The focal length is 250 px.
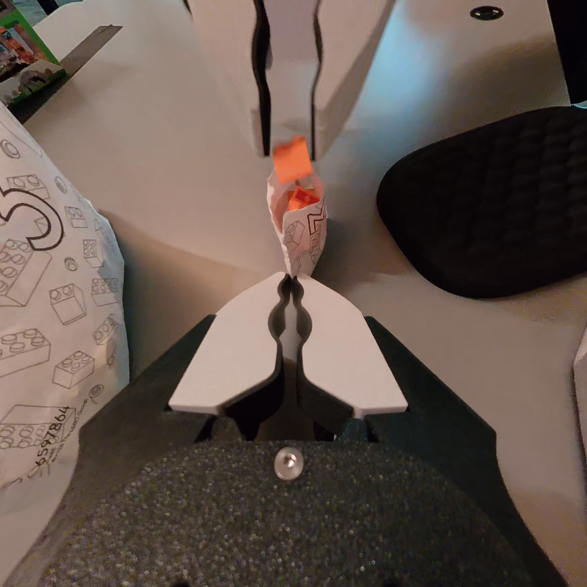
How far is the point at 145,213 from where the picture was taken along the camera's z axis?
214 millimetres

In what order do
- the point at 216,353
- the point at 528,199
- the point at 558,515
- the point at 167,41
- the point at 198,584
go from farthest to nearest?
the point at 167,41
the point at 528,199
the point at 558,515
the point at 216,353
the point at 198,584

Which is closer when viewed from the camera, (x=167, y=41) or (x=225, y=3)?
(x=225, y=3)

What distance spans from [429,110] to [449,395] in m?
0.27

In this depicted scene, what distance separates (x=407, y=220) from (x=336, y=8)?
11.6 cm

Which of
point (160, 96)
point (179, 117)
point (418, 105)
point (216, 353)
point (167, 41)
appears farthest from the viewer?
point (167, 41)

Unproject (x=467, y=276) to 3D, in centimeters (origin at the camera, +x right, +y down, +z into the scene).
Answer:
(10.3, -1.0, 14.7)

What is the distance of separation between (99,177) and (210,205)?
0.420 ft

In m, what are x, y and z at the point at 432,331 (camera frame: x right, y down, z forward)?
(0.085, 0.023, 0.150)

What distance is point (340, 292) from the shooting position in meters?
0.17

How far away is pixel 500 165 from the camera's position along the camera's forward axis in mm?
171

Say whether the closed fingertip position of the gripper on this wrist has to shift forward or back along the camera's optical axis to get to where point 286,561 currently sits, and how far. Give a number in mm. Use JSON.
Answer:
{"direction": "back", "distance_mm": 106}

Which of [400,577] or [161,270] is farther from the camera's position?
[161,270]

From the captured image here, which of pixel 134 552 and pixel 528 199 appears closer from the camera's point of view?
pixel 134 552

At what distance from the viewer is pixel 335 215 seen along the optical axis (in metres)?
0.19

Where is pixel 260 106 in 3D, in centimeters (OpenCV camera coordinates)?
(-1.3, -7.3, 9.5)

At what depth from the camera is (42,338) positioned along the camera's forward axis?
0.343 ft

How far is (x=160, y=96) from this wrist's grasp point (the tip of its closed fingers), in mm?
309

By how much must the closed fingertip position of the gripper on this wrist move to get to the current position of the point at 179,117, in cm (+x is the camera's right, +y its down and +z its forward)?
(-12.3, -18.2, 12.5)

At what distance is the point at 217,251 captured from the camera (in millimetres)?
191

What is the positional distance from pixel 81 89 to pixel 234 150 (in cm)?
25.9

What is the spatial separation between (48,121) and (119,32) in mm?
214

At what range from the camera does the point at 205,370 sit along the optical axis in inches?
2.85

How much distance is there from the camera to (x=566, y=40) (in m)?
0.55

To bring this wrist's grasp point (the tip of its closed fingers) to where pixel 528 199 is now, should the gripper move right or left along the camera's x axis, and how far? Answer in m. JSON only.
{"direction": "right", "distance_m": 0.151}

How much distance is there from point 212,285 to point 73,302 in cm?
7.7

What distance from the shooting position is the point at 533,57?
24.7cm
